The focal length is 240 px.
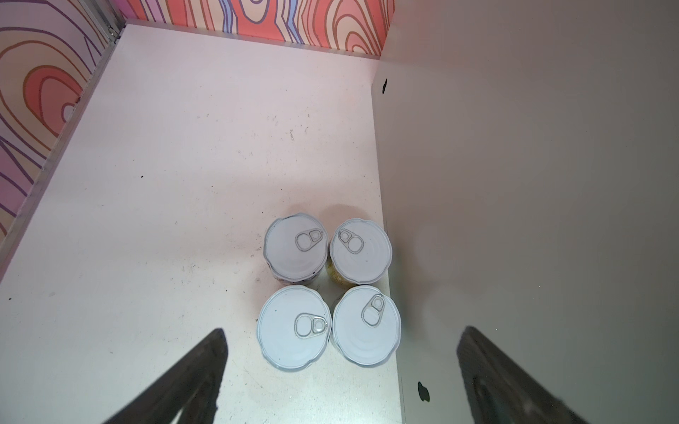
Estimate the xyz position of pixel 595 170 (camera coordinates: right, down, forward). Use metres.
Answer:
(0.113, -0.015, 0.106)

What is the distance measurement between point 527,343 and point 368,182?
0.285 m

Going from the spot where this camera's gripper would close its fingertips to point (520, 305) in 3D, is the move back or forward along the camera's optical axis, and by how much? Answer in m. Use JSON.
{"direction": "forward", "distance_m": 0.045}

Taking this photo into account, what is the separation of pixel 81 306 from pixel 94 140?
0.721 ft

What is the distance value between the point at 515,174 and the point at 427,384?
0.645 feet

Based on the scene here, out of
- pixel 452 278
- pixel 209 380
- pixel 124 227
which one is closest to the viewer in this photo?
pixel 209 380

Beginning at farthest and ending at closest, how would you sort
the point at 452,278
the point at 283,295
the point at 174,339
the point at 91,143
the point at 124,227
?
the point at 91,143
the point at 124,227
the point at 174,339
the point at 283,295
the point at 452,278

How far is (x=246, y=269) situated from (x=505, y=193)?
29.0cm

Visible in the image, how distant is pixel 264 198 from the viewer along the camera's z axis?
1.150ft

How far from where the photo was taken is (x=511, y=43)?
153 millimetres

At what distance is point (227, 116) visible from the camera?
1.294ft

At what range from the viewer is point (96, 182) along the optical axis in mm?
322

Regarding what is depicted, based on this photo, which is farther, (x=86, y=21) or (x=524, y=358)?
(x=86, y=21)

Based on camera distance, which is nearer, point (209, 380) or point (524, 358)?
point (209, 380)

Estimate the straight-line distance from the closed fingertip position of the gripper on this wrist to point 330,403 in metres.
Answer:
0.236

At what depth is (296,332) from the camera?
0.237 meters

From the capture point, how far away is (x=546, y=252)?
12.5 centimetres

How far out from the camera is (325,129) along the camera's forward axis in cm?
41.7

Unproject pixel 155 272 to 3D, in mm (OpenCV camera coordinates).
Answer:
(-229, 74, 292)

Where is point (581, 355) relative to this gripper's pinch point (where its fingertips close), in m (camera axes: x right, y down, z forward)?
(0.110, 0.012, 0.014)

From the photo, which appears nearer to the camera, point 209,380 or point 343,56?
point 209,380

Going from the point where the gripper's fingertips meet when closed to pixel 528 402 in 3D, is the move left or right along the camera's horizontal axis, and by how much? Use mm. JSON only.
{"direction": "right", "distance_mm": 49}

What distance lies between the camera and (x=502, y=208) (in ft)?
0.504

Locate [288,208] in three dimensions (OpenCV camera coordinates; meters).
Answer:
(-0.078, 0.001, 0.351)

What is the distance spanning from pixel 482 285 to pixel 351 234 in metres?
0.149

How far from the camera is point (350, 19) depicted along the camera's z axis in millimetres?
481

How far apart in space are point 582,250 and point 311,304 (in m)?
0.214
